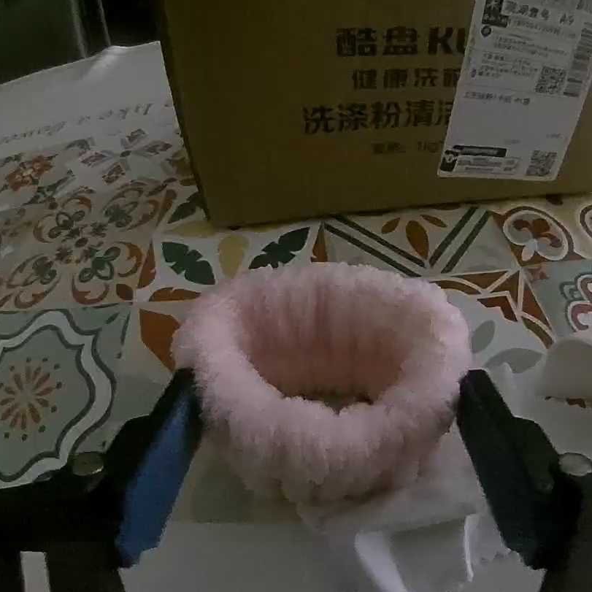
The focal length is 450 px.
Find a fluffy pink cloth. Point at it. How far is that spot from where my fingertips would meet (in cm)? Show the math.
Where the fingertips would meet: at (329, 378), depth ≈ 13.1 cm
Fluffy pink cloth: at (325, 330), depth ≈ 12.8 cm
Ahead = object depth − fingertip depth = 12.8 − 13.1 = -0.3 cm
Right of the fingertips ≈ -0.1 cm
Down from the fingertips ≈ -1.5 cm
Straight-line distance = √(ahead² + right² + down²) = √((-0.3)² + (-0.1)² + (-1.5)²) = 1.5 cm
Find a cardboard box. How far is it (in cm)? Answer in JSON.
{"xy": [297, 17], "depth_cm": 15.3}
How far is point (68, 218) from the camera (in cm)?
24.4
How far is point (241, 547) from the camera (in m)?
0.118
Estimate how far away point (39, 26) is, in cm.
52.5
